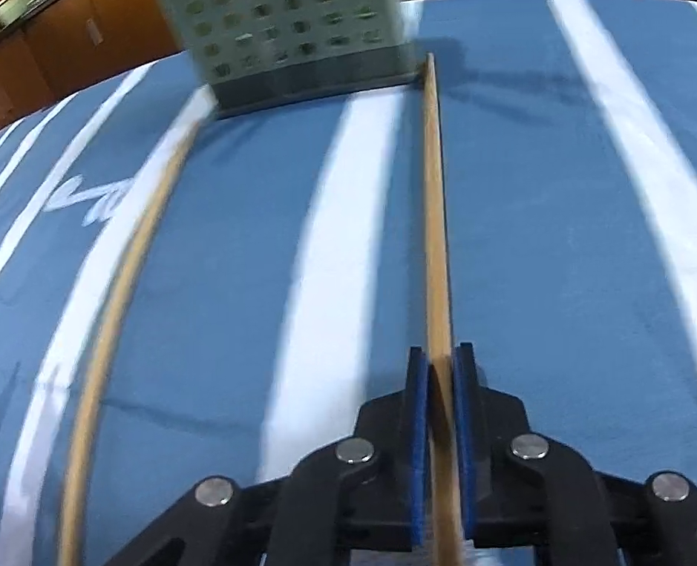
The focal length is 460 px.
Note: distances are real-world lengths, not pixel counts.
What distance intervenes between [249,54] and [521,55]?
6.22 inches

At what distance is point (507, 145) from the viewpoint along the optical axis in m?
0.182

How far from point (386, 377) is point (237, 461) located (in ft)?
0.177

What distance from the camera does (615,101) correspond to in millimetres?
184

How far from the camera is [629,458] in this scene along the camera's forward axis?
98mm

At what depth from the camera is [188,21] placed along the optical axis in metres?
0.213

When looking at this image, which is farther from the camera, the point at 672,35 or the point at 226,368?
the point at 672,35

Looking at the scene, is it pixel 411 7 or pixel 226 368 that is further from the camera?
pixel 411 7

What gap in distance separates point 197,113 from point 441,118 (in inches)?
6.65

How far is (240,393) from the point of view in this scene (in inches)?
5.71

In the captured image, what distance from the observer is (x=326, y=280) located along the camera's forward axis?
0.537ft

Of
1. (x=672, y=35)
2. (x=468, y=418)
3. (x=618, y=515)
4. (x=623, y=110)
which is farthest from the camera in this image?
(x=672, y=35)

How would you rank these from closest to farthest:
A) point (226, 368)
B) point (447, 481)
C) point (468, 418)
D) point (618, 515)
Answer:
point (618, 515)
point (468, 418)
point (447, 481)
point (226, 368)

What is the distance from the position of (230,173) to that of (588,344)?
0.182 m

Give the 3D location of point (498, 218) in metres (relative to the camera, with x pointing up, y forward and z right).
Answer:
(0.024, 0.159, 0.054)

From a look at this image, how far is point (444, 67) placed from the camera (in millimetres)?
235

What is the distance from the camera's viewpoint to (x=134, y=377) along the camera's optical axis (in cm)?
16.1

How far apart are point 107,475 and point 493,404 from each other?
5.42 inches

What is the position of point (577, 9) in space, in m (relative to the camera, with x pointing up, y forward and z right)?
(0.200, 0.257, 0.158)

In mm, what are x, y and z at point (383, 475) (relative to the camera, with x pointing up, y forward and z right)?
(-32, 72, 5)

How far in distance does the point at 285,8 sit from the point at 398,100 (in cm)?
7.9

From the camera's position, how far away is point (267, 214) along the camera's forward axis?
195mm

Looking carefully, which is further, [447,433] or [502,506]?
[447,433]
